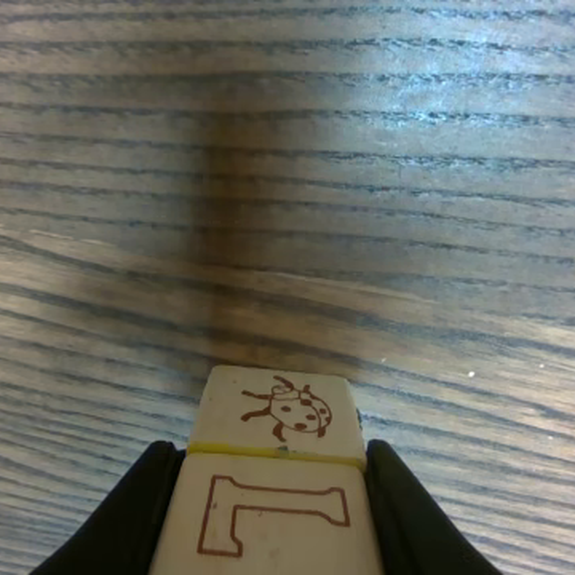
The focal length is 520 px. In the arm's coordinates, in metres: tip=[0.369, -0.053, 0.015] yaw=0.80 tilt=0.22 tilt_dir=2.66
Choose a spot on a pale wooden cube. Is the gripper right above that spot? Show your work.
Pale wooden cube: at (270, 516)
Going straight down, the gripper lands at: (258, 416)
Error right in the picture ≈ 0.004 m
Error up in the picture ≈ 0.006 m, ignoring height (the point only appears below the landing spot because of the viewpoint)
Picture right, in the arm's axes = (cos(yaw), sin(yaw)) = (cos(0.80), sin(0.80)) = (0.697, 0.717)
Picture up, in the arm's axes = (-sin(yaw), cos(yaw)) = (-0.717, 0.697)
Move = error right × picture right + error up × picture up = 0.004 × (0.697, 0.717) + 0.006 × (-0.717, 0.697) = (-0.002, 0.007) m
Goal = tip + move = (0.369, -0.053) + (-0.002, 0.007) = (0.367, -0.046) m
Distance to move = √((-0.002)² + 0.007²) = 0.007 m
Lined up (within 0.02 m)? 0.007 < 0.02, so yes
